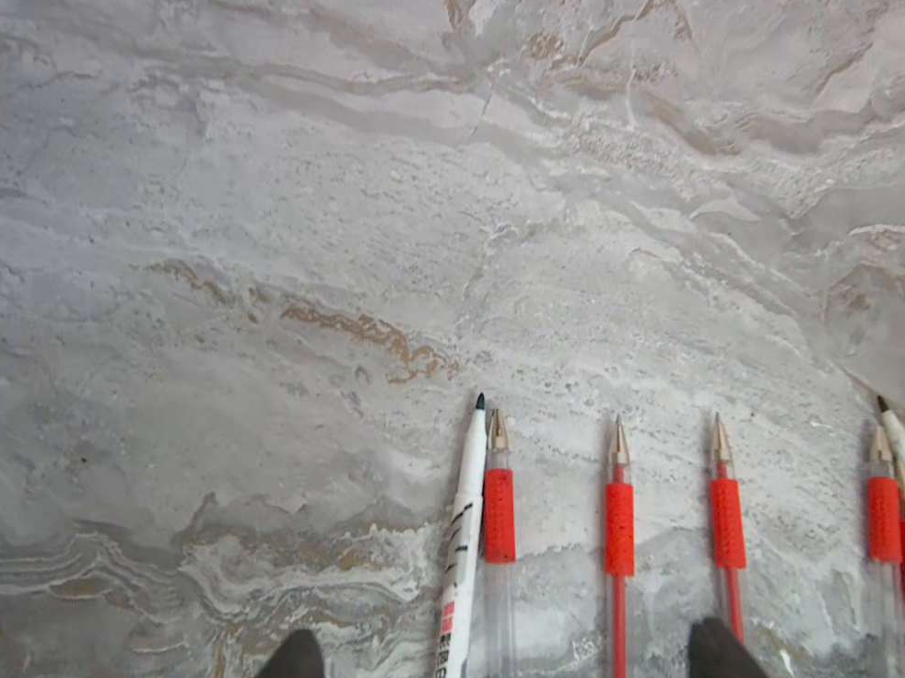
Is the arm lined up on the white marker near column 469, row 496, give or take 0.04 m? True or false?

False

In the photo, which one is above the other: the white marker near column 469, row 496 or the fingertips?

The white marker near column 469, row 496.

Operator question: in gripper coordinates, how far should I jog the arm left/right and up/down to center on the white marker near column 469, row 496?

Left 13 mm, down 69 mm.

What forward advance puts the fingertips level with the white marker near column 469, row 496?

About 102 mm.

